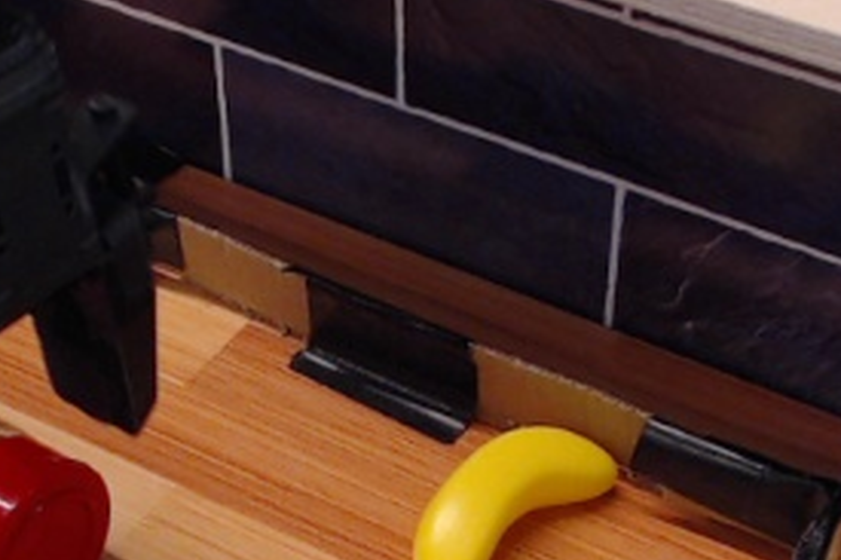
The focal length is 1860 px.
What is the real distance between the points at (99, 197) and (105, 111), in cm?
1.7
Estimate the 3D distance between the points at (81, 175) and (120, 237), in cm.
4.4
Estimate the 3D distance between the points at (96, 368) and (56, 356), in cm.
1.4
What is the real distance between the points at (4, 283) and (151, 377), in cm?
7.7
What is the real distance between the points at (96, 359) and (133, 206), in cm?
3.8
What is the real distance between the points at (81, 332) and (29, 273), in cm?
6.6
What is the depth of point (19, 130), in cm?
31.7
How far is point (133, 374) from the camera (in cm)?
39.7
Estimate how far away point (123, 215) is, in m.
0.377
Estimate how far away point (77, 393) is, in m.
0.415
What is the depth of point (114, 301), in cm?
38.2
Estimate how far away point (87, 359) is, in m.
0.403
